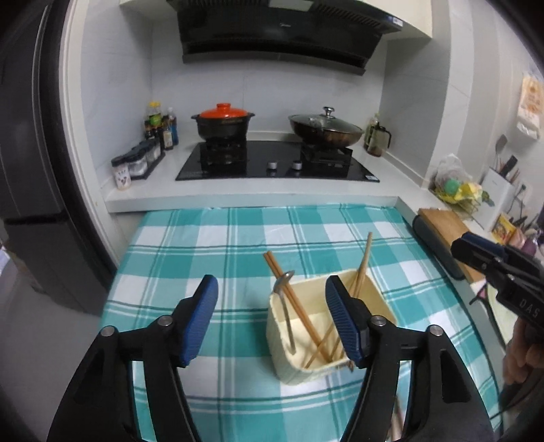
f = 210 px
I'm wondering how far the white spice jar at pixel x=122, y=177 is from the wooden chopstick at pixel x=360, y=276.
about 70.6 centimeters
